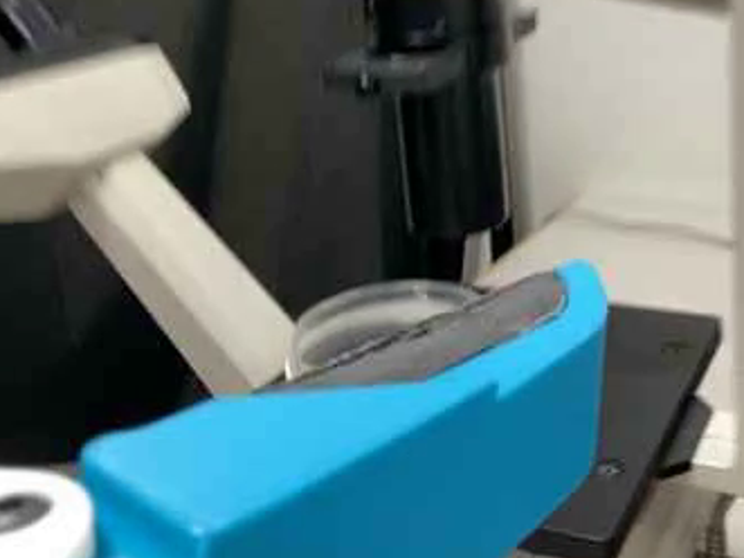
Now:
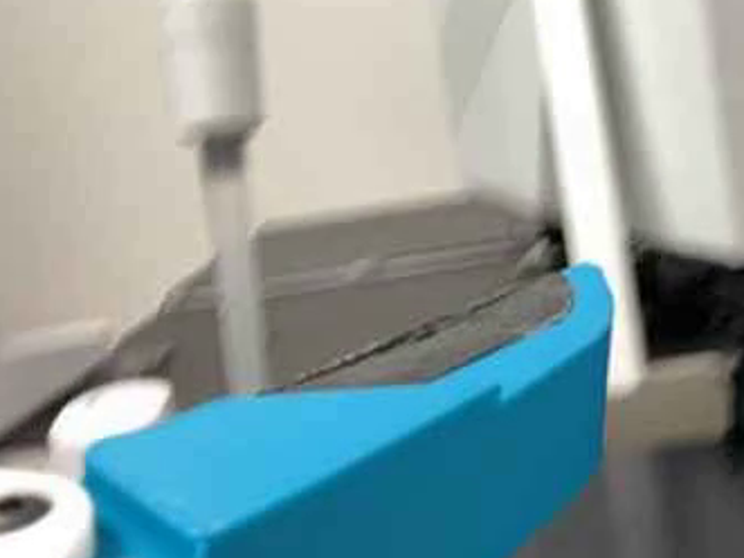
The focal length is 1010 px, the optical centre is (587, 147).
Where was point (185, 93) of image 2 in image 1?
out of view
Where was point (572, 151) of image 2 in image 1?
out of view
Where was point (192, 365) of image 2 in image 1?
out of view
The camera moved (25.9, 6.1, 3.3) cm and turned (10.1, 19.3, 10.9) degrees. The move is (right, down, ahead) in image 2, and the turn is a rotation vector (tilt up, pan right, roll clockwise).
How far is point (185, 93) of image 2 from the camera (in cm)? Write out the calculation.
Match in image 1: out of view, so can't triangulate
Depth ≈ 38.8 cm
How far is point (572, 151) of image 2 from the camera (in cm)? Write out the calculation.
Match in image 1: out of view, so can't triangulate
Depth ≈ 40.3 cm
